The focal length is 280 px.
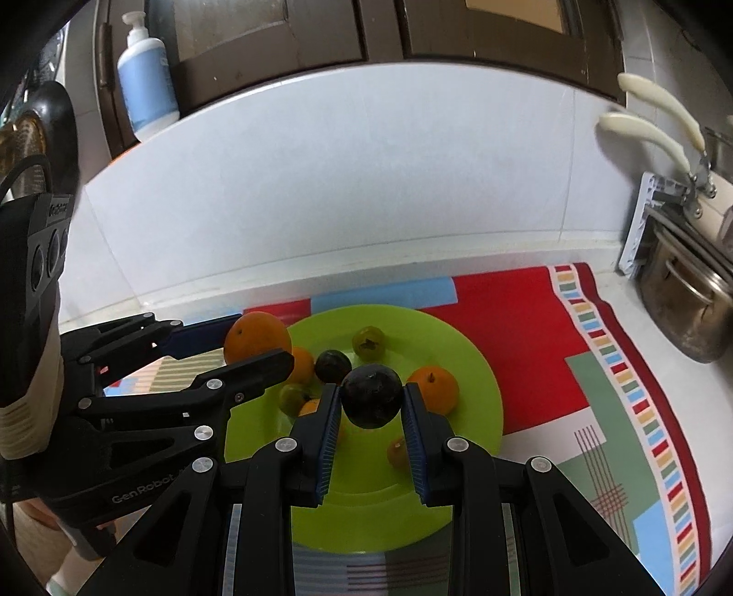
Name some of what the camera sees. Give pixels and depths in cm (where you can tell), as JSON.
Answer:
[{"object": "dark purple plum", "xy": [372, 401], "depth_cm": 10.8}, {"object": "soap bottle", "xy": [146, 77]}, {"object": "lime green plate", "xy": [458, 348], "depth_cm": 23.2}, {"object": "patterned red mat", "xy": [526, 312], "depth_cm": 26.7}]

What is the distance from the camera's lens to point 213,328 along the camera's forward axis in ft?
0.489

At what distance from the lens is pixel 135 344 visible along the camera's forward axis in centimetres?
11.3

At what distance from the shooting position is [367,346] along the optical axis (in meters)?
0.239

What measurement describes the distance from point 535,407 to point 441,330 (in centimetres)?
10.9

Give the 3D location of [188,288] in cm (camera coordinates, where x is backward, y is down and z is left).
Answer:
(-31.0, -3.5, 23.7)

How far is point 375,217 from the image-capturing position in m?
0.276

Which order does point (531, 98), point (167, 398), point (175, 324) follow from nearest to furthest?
point (167, 398)
point (175, 324)
point (531, 98)

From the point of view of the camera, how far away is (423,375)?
0.192 m

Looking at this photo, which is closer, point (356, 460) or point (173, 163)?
point (356, 460)

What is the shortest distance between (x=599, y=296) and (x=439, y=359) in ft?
0.803

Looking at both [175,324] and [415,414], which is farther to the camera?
[175,324]

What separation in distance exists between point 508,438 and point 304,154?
29.7 cm

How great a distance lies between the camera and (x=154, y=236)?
10.11 inches

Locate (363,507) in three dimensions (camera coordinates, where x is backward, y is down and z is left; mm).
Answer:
(-153, 124, 5)

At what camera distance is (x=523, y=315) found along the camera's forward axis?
0.266 meters

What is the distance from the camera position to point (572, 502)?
45mm

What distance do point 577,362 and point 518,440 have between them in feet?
0.351
